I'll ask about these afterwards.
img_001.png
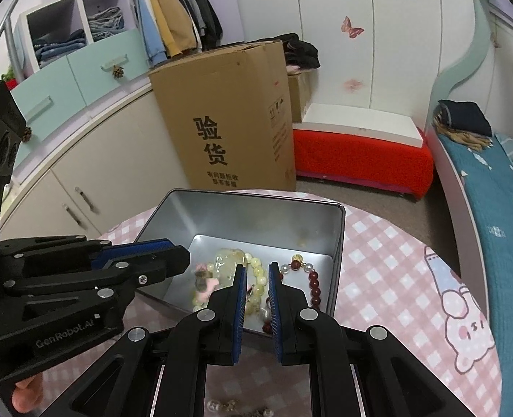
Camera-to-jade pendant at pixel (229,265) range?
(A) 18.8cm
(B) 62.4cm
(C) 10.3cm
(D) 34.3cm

(A) 18.8cm

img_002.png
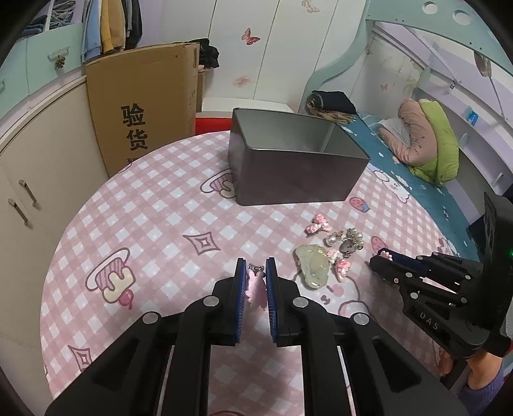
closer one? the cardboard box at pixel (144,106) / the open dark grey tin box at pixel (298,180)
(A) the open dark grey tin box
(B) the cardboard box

(A) the open dark grey tin box

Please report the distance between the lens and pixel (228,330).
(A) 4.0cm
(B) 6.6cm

(B) 6.6cm

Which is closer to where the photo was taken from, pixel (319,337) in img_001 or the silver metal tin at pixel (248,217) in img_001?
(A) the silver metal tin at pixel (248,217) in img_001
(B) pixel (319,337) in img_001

(B) pixel (319,337) in img_001

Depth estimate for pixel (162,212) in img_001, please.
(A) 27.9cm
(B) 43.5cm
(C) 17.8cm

(C) 17.8cm

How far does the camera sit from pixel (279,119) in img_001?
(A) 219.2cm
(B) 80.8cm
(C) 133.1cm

(B) 80.8cm

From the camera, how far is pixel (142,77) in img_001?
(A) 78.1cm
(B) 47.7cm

(A) 78.1cm

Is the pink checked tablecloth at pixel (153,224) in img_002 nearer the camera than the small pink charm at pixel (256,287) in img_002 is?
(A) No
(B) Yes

(A) No

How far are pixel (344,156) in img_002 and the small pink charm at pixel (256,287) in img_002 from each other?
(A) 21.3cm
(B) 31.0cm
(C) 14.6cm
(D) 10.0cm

(C) 14.6cm

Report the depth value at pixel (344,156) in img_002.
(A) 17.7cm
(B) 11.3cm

(A) 17.7cm

